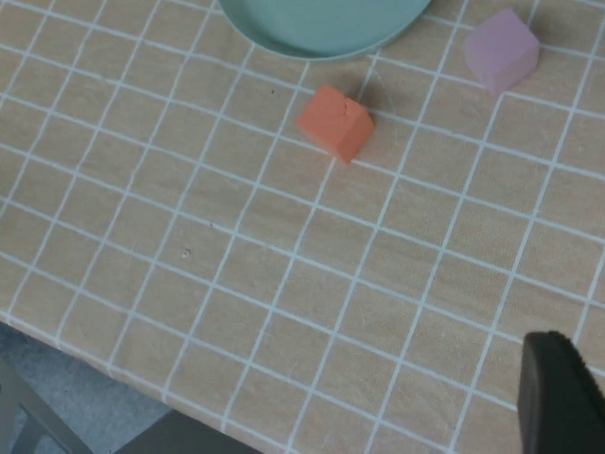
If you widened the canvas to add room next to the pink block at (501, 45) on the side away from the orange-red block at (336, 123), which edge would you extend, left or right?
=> Right.
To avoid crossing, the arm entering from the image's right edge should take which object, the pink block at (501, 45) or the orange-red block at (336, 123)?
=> The pink block.
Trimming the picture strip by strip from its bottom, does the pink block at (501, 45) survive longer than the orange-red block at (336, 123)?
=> Yes.
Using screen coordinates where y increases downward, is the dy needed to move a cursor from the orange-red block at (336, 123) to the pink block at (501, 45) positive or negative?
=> Negative.
